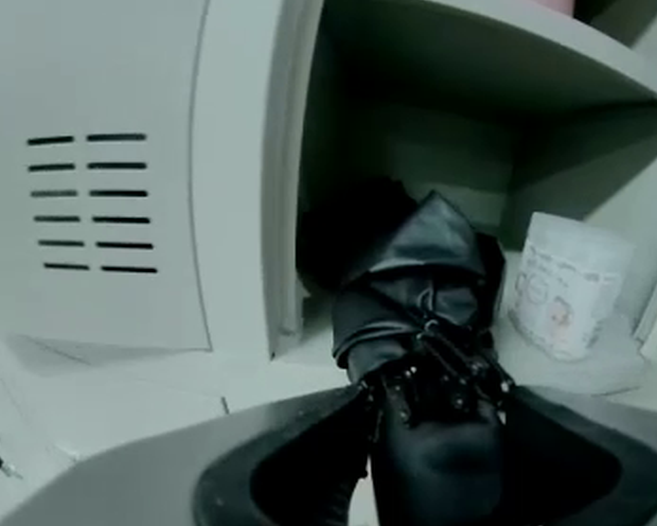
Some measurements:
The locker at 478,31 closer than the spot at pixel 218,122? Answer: no
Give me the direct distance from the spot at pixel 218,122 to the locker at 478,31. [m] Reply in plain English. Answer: Approximately 0.164 m.
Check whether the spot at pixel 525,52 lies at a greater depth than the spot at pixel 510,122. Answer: no
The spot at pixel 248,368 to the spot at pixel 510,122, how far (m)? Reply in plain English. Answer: I get 0.525 m.
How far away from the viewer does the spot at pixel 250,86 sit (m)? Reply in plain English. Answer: It's 0.098 m away.
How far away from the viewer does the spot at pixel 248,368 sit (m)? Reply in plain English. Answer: Estimated at 0.147 m.
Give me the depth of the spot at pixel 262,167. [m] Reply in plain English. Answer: Maybe 0.111 m.
